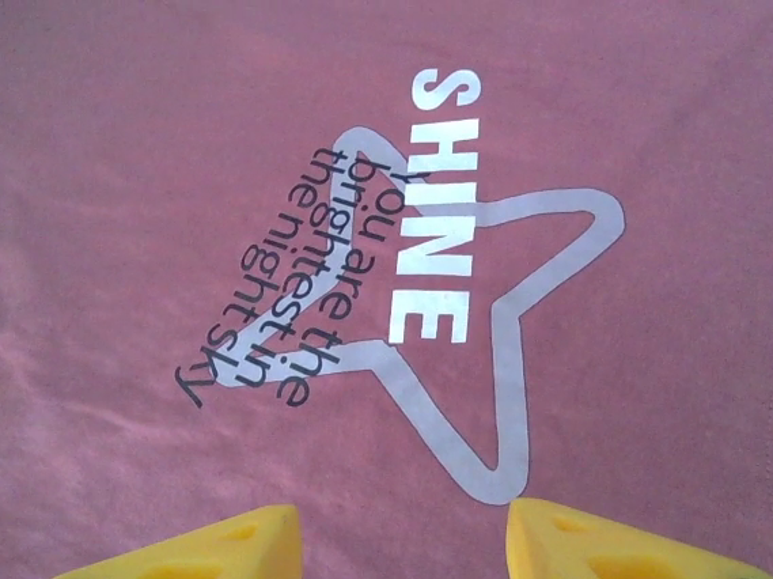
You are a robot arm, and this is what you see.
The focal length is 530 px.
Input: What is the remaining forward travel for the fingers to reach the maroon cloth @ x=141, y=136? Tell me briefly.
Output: Approx. 9.3 in.
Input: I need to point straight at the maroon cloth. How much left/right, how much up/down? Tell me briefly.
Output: Jog 5.5 in to the left and 1.7 in up.
